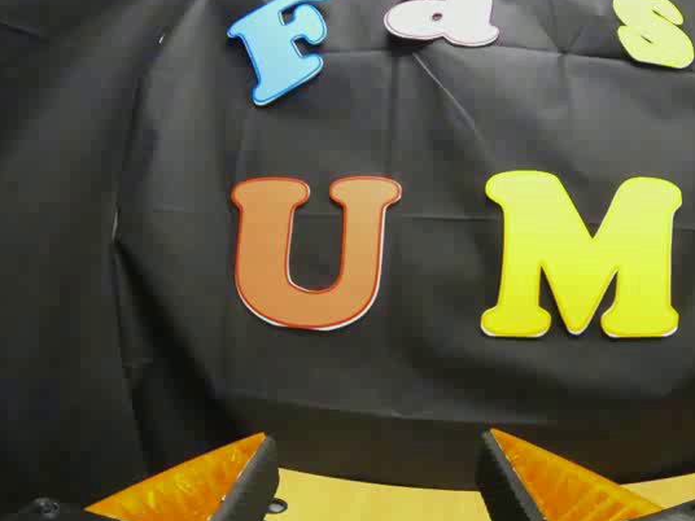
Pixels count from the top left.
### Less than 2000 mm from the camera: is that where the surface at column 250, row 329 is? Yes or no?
Yes.

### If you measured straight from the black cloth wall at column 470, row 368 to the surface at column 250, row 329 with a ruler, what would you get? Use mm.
388 mm.

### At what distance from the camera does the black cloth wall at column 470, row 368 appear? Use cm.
60.1 cm.

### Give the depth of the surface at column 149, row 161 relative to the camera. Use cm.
79.4 cm.

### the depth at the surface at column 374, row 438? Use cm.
64.4 cm.

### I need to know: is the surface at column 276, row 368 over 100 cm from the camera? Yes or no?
No.

